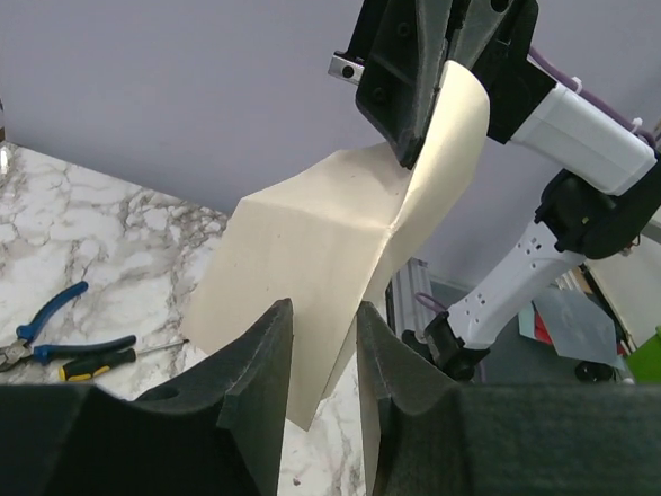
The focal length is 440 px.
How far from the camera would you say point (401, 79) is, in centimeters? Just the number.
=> 19
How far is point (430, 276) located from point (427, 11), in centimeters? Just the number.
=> 80
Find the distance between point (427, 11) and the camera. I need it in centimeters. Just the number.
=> 17
